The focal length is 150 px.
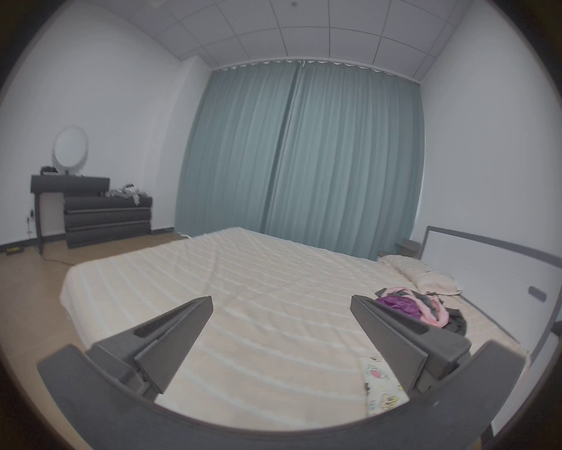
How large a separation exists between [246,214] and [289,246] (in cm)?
78.1

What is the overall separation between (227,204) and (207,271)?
1.383m

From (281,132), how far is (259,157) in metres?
0.403

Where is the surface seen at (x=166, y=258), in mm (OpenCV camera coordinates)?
(-548, 161, 618)

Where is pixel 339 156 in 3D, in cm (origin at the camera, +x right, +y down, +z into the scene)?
(65.5, -76.5, 154.6)

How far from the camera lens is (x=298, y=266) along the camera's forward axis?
0.889m

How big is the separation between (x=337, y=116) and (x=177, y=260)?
2059 mm

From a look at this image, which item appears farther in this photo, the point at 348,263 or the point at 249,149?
the point at 249,149

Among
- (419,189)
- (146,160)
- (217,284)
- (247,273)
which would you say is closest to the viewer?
(217,284)

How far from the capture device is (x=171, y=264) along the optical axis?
1.900 ft

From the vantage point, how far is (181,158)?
1.970 metres

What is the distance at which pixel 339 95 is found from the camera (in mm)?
1463

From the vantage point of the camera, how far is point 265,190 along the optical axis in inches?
68.92

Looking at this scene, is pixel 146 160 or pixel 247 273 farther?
pixel 146 160

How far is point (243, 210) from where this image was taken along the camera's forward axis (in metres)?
1.826

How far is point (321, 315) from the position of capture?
1.560ft

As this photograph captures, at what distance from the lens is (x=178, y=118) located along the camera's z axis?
1.677 meters

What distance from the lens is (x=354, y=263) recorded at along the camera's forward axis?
3.635 ft

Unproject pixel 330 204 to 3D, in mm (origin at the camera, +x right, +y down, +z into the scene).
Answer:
(552, -232, 1617)

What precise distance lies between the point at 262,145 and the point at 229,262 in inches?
59.30

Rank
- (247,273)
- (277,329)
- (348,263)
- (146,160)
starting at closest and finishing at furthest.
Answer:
(277,329) → (247,273) → (348,263) → (146,160)

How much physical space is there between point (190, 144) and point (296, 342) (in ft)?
8.783
